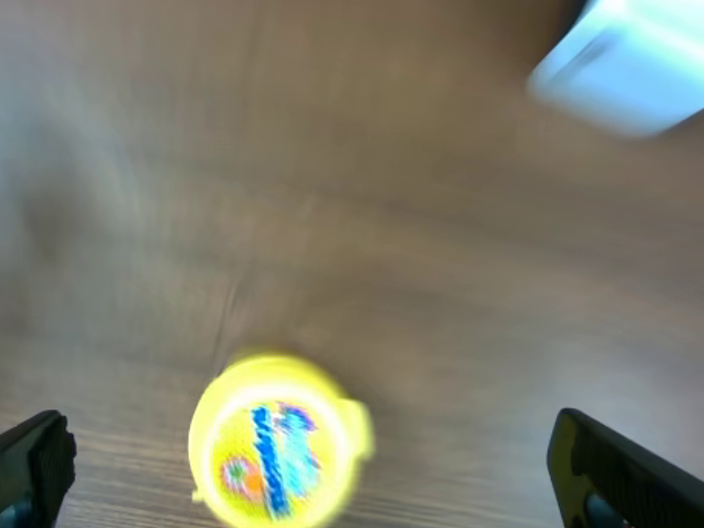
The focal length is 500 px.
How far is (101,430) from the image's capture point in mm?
230

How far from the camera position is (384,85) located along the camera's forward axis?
281 millimetres

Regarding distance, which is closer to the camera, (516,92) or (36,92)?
(36,92)

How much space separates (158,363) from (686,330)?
0.985 feet

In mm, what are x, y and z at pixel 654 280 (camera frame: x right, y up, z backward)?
(177, -10, -306)

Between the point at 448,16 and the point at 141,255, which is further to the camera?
the point at 448,16

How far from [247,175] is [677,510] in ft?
0.751

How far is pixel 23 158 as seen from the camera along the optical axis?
0.234m

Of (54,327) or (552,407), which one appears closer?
(54,327)

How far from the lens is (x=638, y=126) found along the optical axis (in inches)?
11.95

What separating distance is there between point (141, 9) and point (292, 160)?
0.113 metres

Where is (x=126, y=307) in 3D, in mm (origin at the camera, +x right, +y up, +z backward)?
(-112, -22, -238)

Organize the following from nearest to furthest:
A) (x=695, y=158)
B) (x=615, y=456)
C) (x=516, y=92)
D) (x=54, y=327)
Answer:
(x=615, y=456), (x=54, y=327), (x=516, y=92), (x=695, y=158)

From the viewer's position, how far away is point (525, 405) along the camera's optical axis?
280mm

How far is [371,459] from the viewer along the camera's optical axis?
0.258 metres

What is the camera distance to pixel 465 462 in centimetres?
26.9

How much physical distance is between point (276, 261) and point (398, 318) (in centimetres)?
7.1

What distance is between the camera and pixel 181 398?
0.240m

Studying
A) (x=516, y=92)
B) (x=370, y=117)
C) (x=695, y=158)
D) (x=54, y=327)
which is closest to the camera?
(x=54, y=327)

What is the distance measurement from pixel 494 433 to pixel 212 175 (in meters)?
0.204

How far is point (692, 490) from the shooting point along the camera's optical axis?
0.221 ft

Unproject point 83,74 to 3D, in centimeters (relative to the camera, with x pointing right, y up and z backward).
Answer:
(-13.9, 9.8, -24.5)

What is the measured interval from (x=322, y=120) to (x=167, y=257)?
0.362 ft
